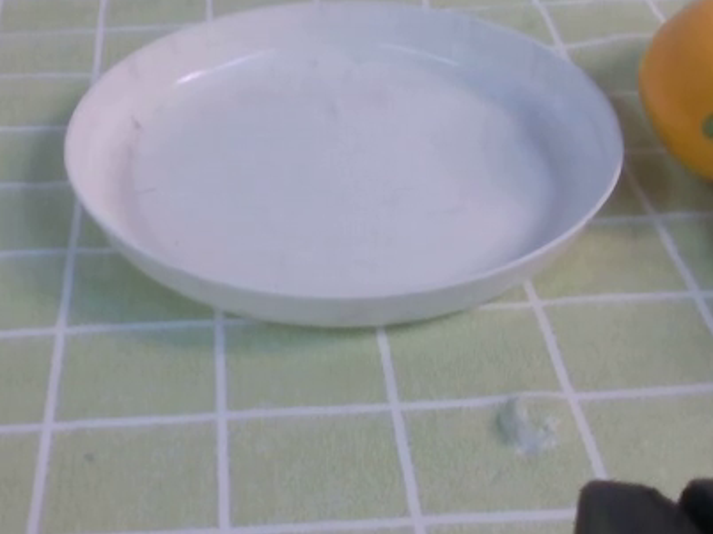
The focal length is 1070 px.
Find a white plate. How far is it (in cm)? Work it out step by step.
Pixel: (148, 235)
Endpoints: (66, 164), (621, 164)
Size in pixels = 621 - 66 = 555 px
Physical size ~ 17.8 cm
Distance = focal length * physical size / size in pixels = 1070 * 17.8 / 555 = 34.3 cm
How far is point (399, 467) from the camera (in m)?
0.280
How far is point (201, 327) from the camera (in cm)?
32.4
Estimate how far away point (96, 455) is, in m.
0.288
